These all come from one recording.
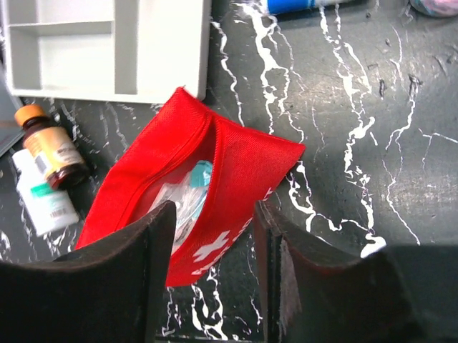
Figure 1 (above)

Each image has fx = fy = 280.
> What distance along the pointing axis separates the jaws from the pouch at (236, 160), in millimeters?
44 millimeters.
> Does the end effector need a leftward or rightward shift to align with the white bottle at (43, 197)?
Left.
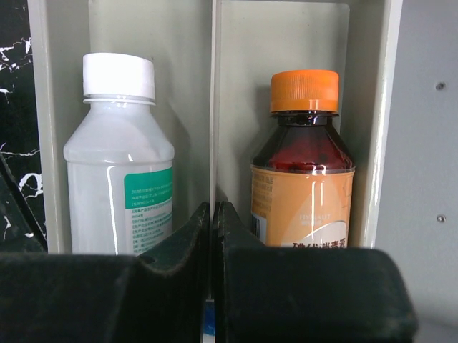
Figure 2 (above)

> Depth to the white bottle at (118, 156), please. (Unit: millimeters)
105 millimeters.
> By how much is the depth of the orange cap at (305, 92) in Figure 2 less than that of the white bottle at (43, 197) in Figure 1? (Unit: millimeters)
205 millimeters.
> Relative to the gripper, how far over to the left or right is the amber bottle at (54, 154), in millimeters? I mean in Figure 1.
177 millimeters to the left.
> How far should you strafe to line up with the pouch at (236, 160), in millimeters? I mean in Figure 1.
13 millimeters to the right.
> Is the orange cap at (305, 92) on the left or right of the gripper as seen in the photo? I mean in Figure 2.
Right.
